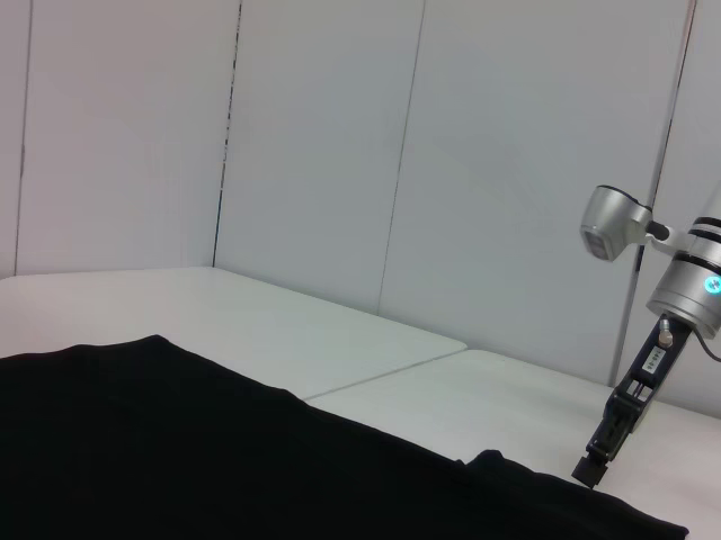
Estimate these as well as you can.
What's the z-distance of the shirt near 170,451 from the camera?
54.1 cm
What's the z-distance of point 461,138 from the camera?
103.2 cm
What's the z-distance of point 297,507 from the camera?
48.6 cm
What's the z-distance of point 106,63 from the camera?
106.5 cm
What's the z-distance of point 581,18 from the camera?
92.7 cm
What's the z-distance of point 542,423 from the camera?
74.5 cm
